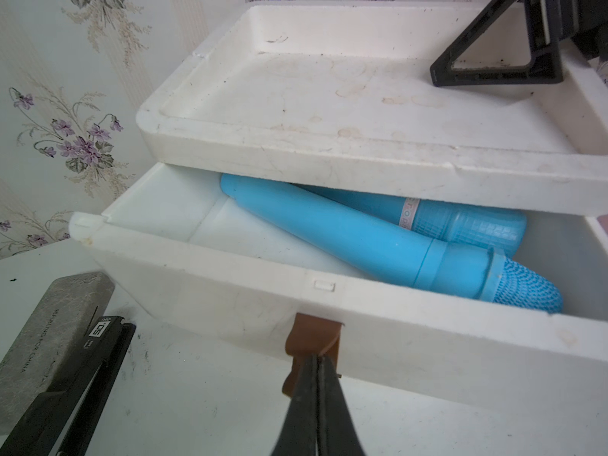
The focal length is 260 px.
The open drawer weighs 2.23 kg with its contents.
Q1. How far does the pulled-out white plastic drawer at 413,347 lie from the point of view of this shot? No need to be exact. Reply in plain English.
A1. Depth: 10 centimeters.

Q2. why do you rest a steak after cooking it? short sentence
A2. Resting lets the juices settle back into the meat so fewer run out when you cut it.

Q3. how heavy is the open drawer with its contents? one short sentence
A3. The open drawer weighs 2.23 kg with its contents.

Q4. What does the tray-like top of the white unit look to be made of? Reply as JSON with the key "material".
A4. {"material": "plastic"}

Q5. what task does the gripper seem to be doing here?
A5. It seems to be opening or closing the white drawer by its brown handle.

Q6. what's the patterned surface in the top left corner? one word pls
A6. Wallpaper

